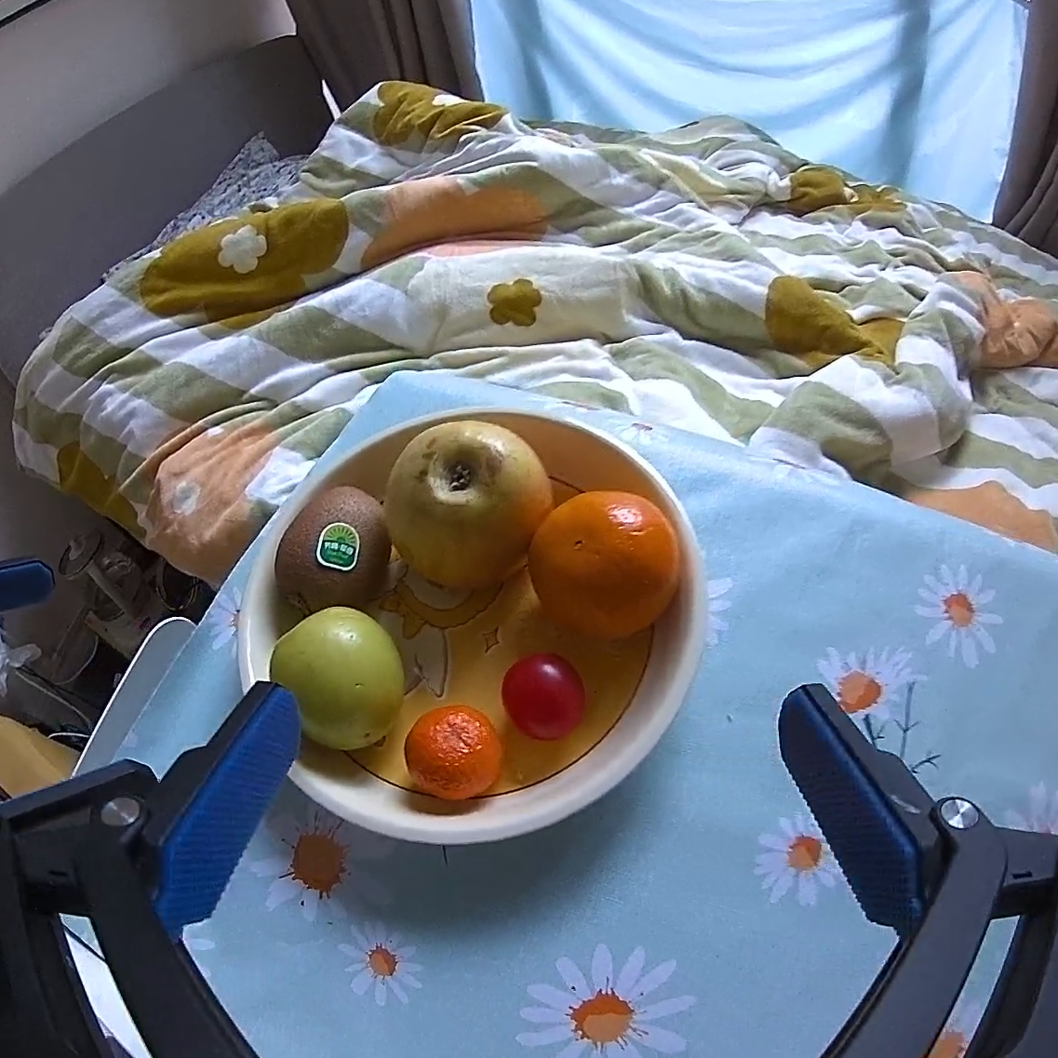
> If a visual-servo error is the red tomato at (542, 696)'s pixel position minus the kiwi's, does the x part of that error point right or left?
Right.
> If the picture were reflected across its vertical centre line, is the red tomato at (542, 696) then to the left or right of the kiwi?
Left.
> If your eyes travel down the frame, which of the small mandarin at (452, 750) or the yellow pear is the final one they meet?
The small mandarin.
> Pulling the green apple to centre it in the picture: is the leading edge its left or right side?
Right.
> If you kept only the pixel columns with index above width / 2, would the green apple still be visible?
No.
